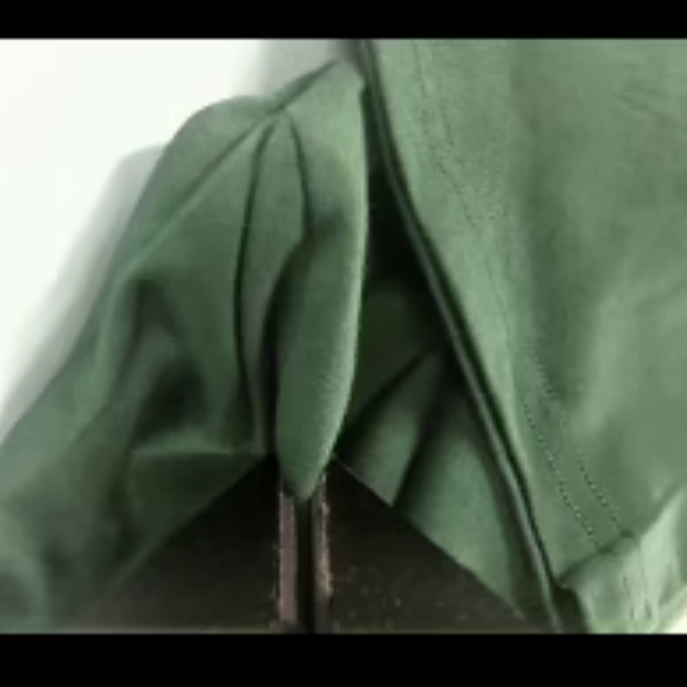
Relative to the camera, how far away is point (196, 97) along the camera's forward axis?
170 mm

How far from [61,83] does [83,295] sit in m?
0.044

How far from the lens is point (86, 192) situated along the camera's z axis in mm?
161

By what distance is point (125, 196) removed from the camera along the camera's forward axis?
6.64 inches

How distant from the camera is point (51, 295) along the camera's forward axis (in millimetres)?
167

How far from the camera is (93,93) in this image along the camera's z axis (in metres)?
0.152

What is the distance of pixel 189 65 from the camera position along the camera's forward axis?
0.165 metres

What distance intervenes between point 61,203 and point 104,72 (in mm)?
25

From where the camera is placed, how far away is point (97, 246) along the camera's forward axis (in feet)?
0.555

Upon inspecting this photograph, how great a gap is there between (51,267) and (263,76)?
60mm

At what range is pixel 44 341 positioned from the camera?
0.560ft

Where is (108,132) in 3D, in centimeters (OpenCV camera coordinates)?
(-4.4, -4.0, 15.9)

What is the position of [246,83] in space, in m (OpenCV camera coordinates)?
(-0.020, -0.055, 0.178)

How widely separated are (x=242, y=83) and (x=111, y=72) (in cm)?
3.2

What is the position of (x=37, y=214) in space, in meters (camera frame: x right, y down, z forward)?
(-0.057, -0.024, 0.155)

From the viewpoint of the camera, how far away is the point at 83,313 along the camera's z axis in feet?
0.572
